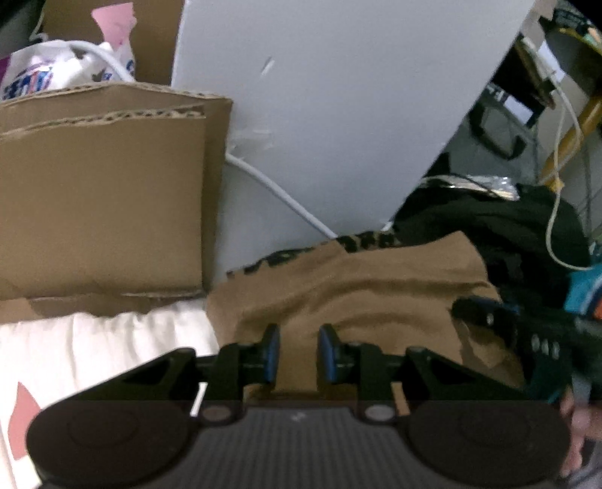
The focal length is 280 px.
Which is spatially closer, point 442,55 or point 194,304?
point 442,55

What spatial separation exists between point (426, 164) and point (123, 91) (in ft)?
0.802

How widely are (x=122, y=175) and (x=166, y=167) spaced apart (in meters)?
0.027

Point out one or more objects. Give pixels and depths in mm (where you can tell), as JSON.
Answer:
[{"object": "grey wall panel", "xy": [339, 94], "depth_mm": 158}, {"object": "white cable", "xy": [286, 196]}, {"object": "tan garment", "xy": [358, 293], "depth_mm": 183}, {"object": "plastic bag", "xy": [49, 72]}]

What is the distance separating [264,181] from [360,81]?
0.346 ft

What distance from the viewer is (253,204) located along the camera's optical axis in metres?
0.223

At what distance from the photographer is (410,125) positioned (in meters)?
0.184

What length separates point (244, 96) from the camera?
0.149 meters

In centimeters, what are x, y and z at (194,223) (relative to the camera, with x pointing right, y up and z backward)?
(-7.5, 3.1, -18.8)

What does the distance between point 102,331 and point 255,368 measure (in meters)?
0.206

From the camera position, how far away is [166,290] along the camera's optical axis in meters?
0.256

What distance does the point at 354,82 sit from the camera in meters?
0.151

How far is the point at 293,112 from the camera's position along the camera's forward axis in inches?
6.57

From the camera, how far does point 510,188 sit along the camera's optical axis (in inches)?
13.56

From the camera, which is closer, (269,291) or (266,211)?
(269,291)

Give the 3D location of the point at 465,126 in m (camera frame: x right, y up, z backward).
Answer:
(0.289, 0.239, -0.362)

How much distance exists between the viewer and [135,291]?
24.2 cm
